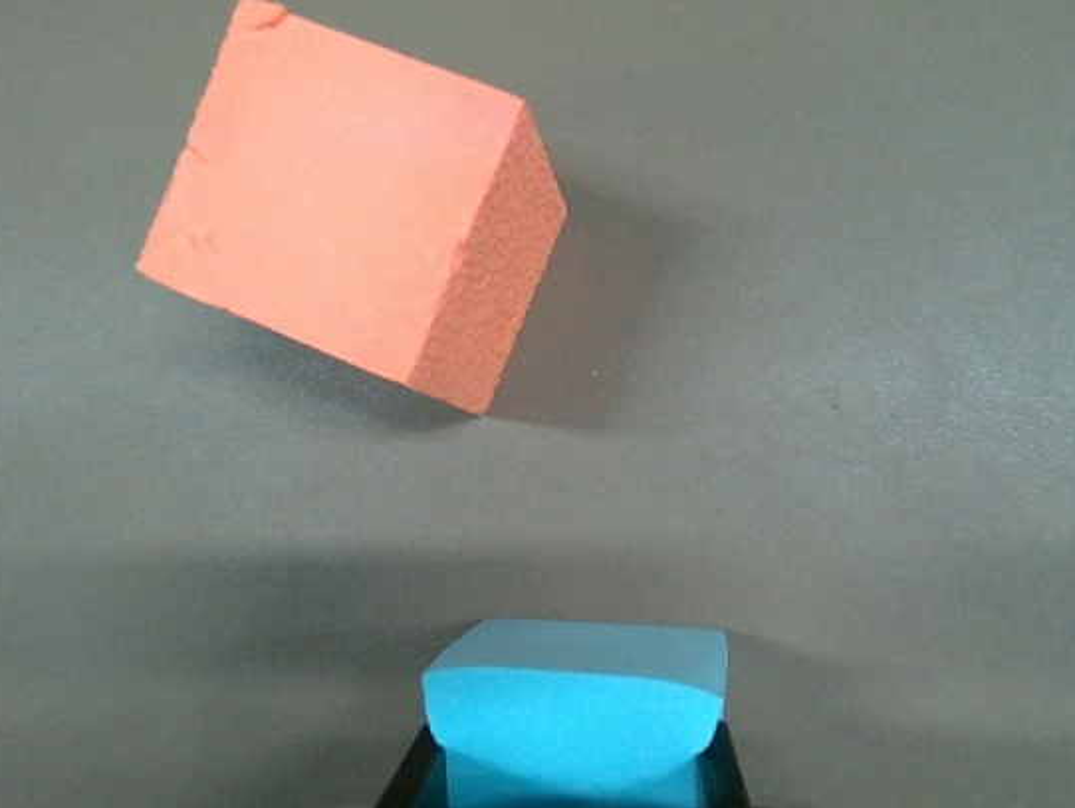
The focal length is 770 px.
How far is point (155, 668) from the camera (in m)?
0.212
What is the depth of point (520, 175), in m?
0.161
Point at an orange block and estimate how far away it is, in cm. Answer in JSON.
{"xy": [342, 207], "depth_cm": 14.9}
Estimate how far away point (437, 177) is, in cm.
14.7
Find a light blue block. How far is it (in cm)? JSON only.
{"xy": [578, 707], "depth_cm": 13.9}
